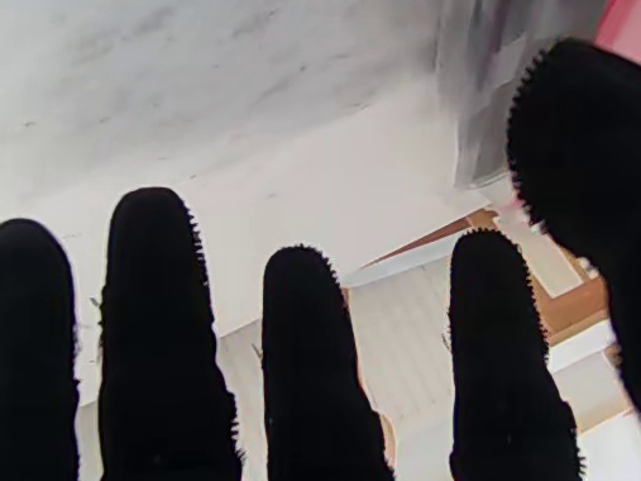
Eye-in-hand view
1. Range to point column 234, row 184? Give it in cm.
About 25.0 cm
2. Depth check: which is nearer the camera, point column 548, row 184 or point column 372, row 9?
Point column 548, row 184
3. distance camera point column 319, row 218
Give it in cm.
About 32.1 cm
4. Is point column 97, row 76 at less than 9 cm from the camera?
No
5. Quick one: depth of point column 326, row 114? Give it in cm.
About 23.1 cm
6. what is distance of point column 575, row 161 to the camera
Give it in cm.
About 7.1 cm
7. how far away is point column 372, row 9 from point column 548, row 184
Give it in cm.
About 12.5 cm
